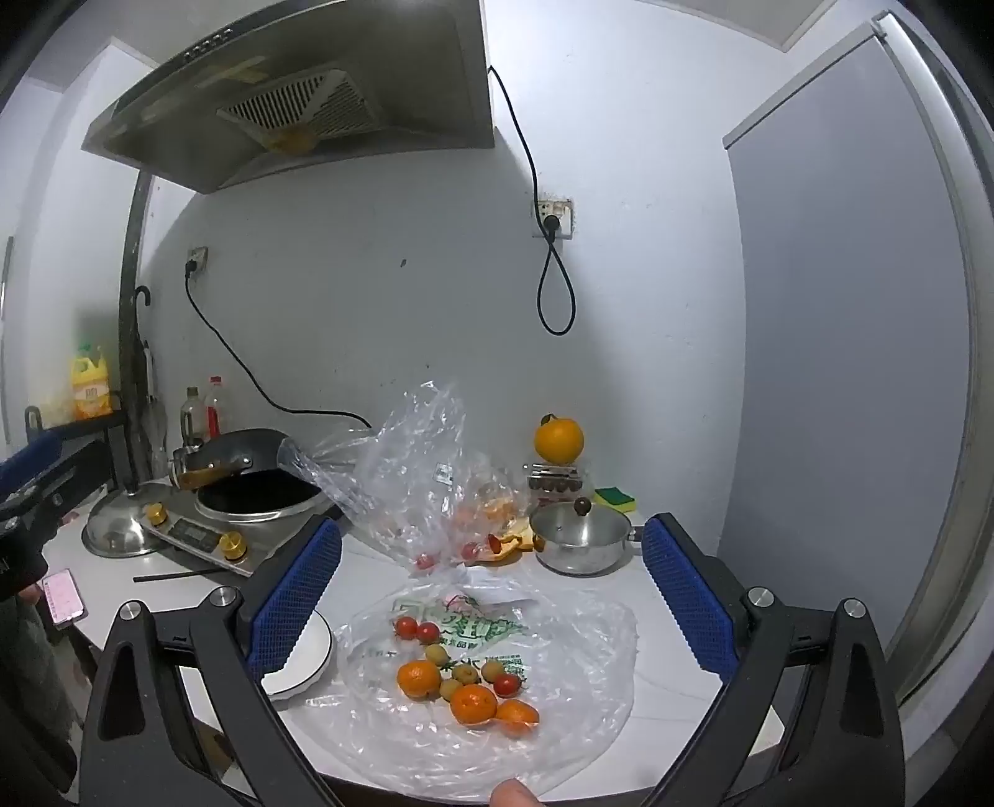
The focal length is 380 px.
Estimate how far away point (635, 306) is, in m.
0.787
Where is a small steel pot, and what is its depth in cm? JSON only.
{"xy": [581, 537], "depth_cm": 55.2}
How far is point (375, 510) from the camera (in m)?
0.600
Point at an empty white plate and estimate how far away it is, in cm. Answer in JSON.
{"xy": [308, 658], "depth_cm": 32.2}
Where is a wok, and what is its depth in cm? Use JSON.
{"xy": [271, 449], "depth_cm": 64.9}
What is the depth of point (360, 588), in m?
0.491
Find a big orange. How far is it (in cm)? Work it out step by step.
Pixel: (558, 439)
Edge pixels: (534, 435), (583, 447)
Size in the image = √((583 - 534)² + (447 - 435)²) = 50 px
Physical size ≈ 9.6 cm
Depth = focal length × physical size / size in the image = 380 × 9.6 / 50 = 73.0 cm
